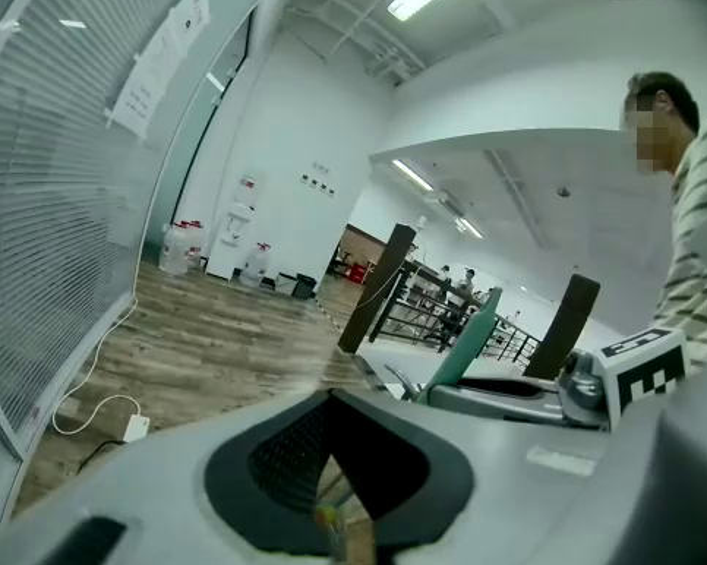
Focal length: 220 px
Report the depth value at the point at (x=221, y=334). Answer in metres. About 1.38 metres
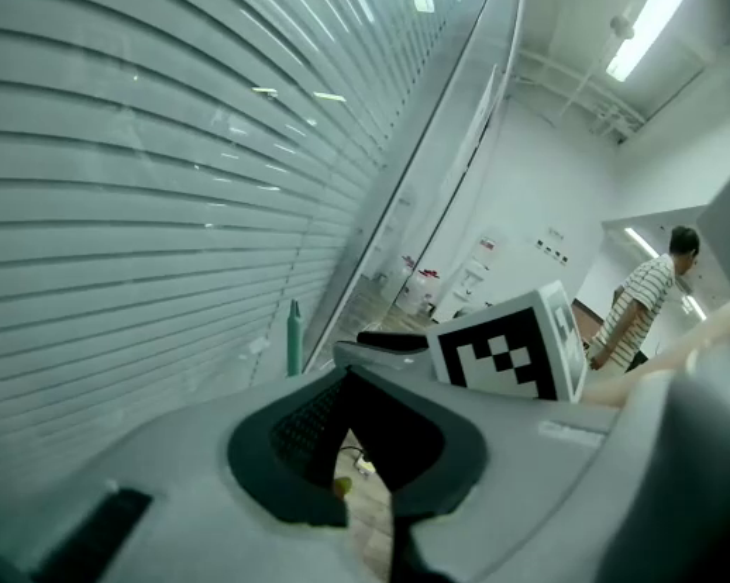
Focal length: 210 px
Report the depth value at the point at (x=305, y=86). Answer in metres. About 0.13 metres
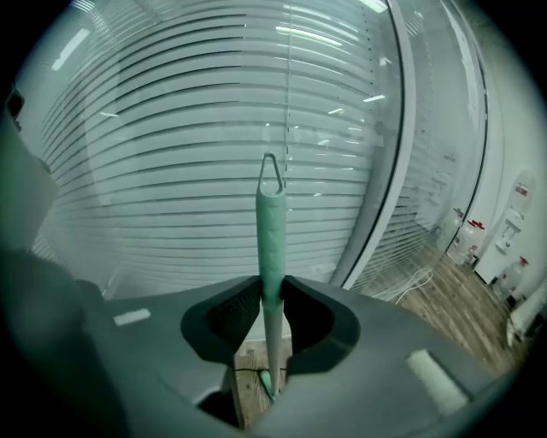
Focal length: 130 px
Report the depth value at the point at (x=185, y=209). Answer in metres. About 0.17 metres
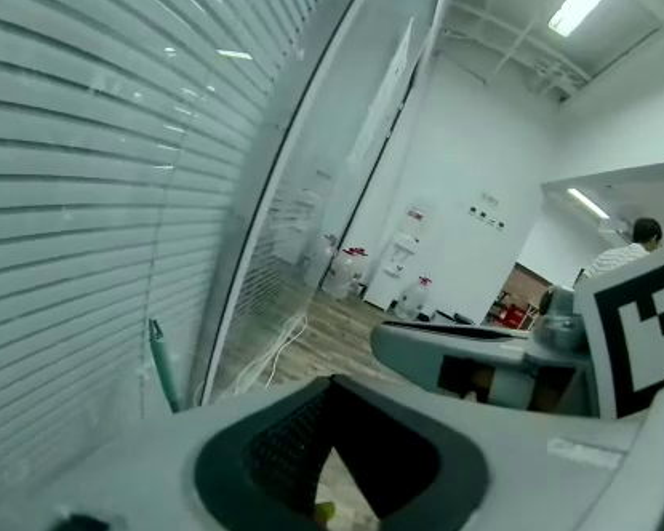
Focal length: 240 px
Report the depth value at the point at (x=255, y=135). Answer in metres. About 0.34 metres
